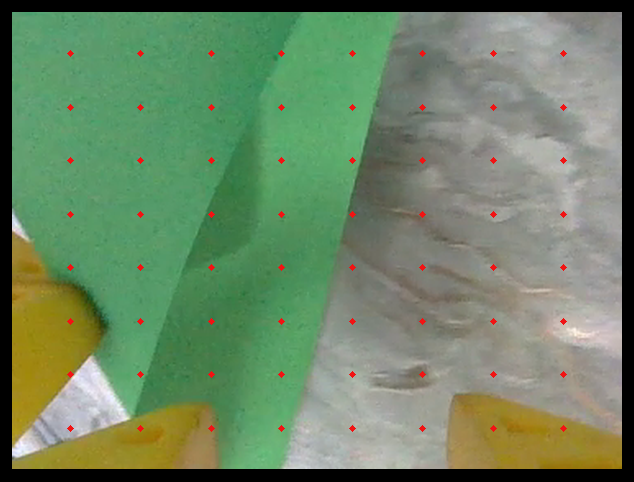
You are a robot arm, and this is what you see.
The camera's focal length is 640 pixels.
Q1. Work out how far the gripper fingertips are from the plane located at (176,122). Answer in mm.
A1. The gap is 53 millimetres.

